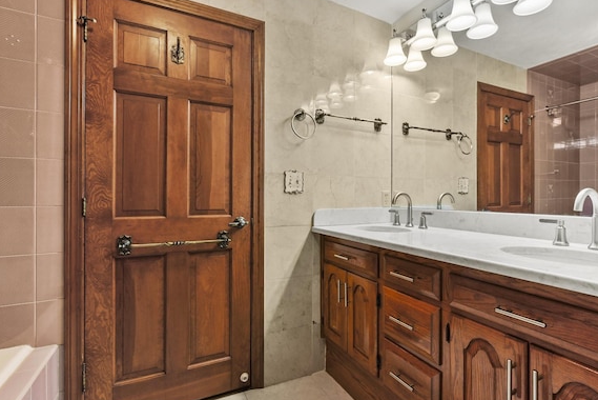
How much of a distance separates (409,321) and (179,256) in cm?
118

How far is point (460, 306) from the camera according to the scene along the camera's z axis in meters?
1.03

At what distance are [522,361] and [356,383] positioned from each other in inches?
41.4

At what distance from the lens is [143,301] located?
5.17ft

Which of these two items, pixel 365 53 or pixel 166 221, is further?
pixel 365 53

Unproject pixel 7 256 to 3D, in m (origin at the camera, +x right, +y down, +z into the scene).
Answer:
(-1.23, 0.24, 1.33)

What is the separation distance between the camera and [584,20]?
4.16ft

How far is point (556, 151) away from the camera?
136 cm

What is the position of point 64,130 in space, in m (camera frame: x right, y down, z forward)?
(-1.06, -0.32, 1.41)

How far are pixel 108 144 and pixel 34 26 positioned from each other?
0.56 metres

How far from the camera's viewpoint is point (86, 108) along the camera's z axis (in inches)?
57.3

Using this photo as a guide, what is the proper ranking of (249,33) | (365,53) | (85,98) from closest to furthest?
(85,98), (249,33), (365,53)

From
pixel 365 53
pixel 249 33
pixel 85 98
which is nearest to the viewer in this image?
pixel 85 98

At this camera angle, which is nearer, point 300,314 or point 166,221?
point 166,221

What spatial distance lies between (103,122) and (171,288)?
0.89 metres

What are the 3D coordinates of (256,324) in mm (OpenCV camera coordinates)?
(-244, 735, 1808)

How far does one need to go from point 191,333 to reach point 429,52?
7.61ft

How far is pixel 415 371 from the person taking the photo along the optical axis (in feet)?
4.04

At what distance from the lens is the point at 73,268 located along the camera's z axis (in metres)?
1.42

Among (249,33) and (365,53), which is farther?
(365,53)

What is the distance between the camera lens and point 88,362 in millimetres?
1467

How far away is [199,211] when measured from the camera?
5.55 feet

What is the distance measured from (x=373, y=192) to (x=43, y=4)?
2.02 m
